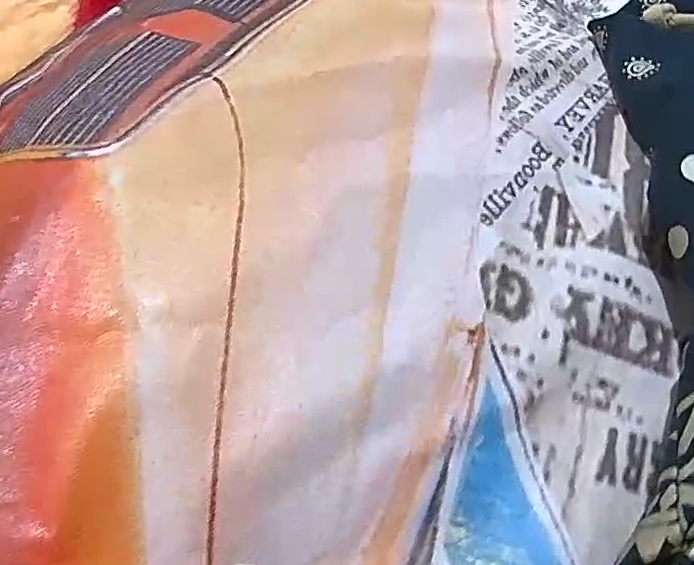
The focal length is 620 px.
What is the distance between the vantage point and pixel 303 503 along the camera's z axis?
0.116 m

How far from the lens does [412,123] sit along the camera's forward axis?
0.159m

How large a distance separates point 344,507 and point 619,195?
109 mm

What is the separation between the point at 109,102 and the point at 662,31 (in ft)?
0.512

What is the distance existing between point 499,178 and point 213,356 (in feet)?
0.277

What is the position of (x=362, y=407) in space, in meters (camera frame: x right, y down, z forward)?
(0.003, 0.026, 0.125)

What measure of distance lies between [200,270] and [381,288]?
4.0cm

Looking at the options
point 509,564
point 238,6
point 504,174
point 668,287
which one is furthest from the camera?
point 238,6

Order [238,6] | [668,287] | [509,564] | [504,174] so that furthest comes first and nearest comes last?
[238,6] > [504,174] > [668,287] > [509,564]

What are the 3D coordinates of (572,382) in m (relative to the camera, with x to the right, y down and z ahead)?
(0.051, 0.022, 0.130)

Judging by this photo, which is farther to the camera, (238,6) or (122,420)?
(238,6)

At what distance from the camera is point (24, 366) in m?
0.118

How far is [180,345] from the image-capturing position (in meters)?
0.123

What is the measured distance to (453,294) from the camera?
138mm

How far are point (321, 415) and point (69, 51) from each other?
0.144m

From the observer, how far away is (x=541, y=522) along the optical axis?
0.116 meters

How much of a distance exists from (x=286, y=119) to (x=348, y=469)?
0.086 metres

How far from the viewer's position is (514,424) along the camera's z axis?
0.126m

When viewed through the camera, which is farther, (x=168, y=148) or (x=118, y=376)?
(x=168, y=148)

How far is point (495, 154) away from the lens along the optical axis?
0.522 feet

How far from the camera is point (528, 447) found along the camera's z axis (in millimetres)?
124

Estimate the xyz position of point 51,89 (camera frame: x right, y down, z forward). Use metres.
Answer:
(-0.087, -0.059, 0.158)

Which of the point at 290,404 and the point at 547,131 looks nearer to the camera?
the point at 290,404
